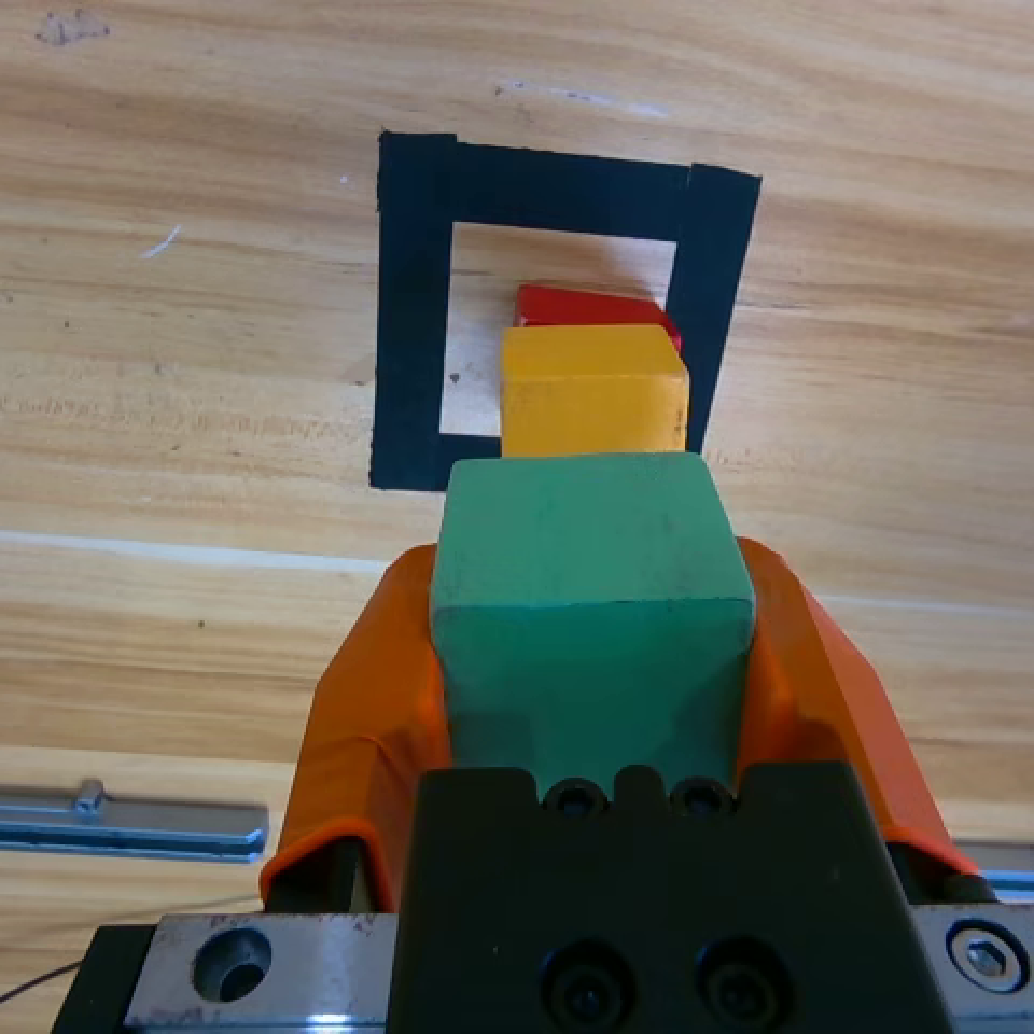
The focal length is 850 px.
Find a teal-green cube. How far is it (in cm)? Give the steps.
Location: (595, 593)
Edge pixels: (431, 628), (752, 617)
Apparent span = √((752 - 431)² + (628 - 617)²) = 321 px
Actual span ≈ 4.1 cm
Depth = focal length × actual span / apparent span = 850 × 4.1 / 321 = 10.9 cm
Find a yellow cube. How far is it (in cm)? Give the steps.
Location: (584, 388)
Edge pixels: (502, 390), (688, 390)
Apparent span = 688 - 502 = 186 px
Actual span ≈ 3.8 cm
Depth = focal length × actual span / apparent span = 850 × 3.8 / 186 = 17.4 cm
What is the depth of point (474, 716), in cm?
11.7
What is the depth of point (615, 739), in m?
0.119
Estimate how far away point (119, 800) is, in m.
0.325
